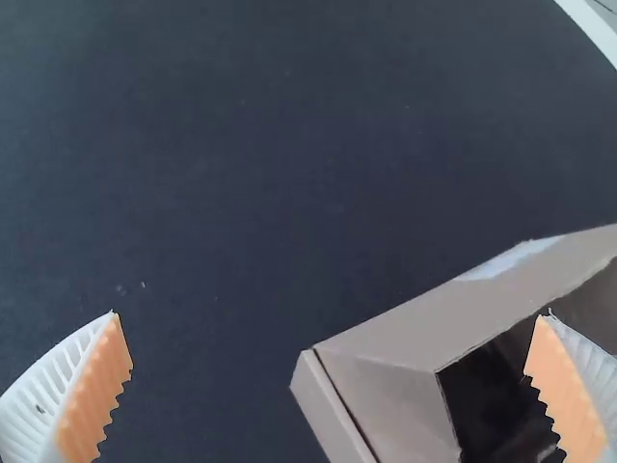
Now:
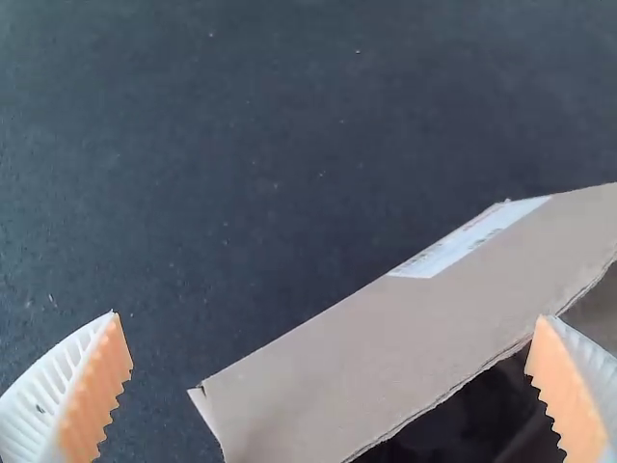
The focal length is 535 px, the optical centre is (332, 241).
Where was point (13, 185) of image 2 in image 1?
[107, 184]
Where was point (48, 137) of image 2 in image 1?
[142, 149]
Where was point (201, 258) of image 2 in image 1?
[282, 268]
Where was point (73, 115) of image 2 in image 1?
[167, 134]
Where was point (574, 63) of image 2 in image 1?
[579, 147]
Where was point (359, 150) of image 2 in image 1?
[409, 201]
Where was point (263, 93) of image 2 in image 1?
[335, 144]
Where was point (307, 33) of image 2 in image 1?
[370, 100]
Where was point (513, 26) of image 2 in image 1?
[533, 113]
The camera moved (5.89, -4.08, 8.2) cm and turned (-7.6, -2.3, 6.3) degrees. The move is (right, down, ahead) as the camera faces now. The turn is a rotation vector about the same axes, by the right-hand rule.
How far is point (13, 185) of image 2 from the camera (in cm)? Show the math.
In image 1: (107, 184)
Lens distortion: too large to triangulate
Depth by eye ≈ 33.2 cm
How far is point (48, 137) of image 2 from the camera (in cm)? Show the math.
In image 1: (142, 149)
Lens distortion: too large to triangulate
Depth by eye ≈ 35.0 cm
